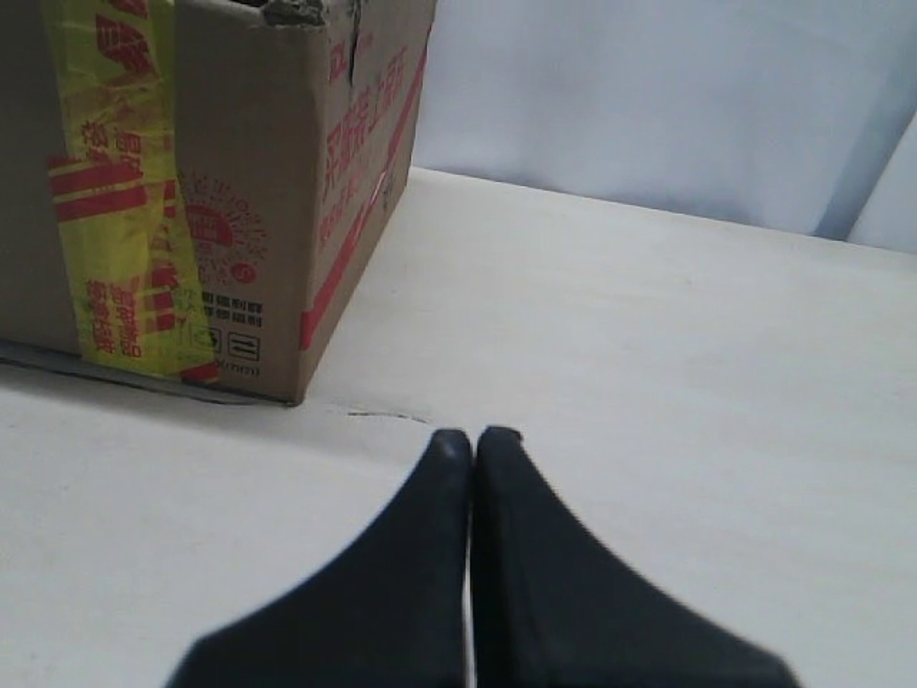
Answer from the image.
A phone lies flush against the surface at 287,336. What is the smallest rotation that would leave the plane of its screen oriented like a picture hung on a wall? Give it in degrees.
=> Roughly 1°
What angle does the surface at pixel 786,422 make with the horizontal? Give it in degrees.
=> Roughly 0°
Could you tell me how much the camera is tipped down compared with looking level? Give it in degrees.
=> Roughly 36°
